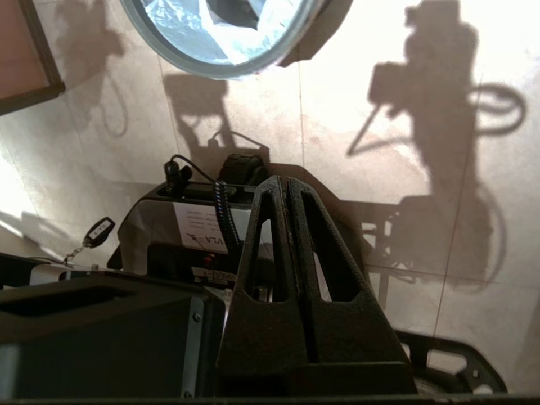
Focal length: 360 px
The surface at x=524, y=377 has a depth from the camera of 0.86 metres.
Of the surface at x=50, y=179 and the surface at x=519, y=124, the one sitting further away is the surface at x=50, y=179.
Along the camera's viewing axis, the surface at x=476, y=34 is 0.56 metres out.
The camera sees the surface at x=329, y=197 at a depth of 0.79 metres.
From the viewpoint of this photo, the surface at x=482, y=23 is 0.55 metres away.
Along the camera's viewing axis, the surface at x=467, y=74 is 0.59 metres out.
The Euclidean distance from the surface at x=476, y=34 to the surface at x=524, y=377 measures 0.78 metres.
